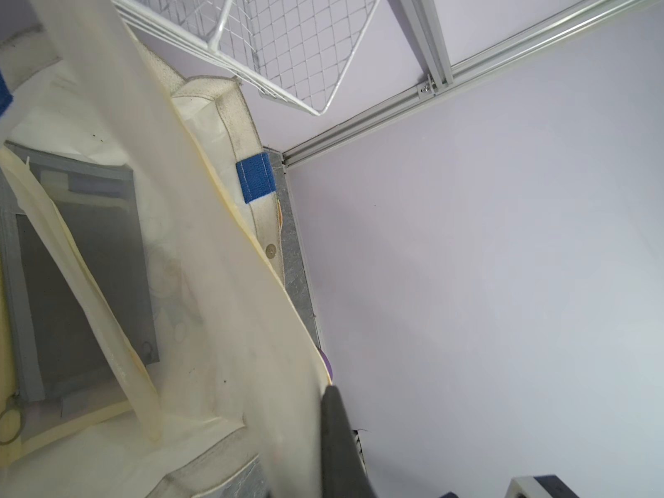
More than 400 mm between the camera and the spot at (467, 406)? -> Yes.
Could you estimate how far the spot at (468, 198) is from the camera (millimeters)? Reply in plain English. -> From the lens, the spot at (468, 198) is about 591 mm away.
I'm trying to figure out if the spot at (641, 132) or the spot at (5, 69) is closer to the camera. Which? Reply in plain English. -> Between the spot at (641, 132) and the spot at (5, 69), the one closer to the camera is the spot at (5, 69).
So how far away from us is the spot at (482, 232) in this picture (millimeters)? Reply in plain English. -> The camera depth at the spot at (482, 232) is 589 mm.
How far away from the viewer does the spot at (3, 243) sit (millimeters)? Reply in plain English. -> From where the picture was taken, the spot at (3, 243) is about 220 mm away.
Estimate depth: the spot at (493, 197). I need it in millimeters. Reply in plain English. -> The camera sees the spot at (493, 197) at a depth of 574 mm.
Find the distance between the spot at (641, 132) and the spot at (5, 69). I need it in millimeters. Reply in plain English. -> From the spot at (641, 132) to the spot at (5, 69) it is 751 mm.
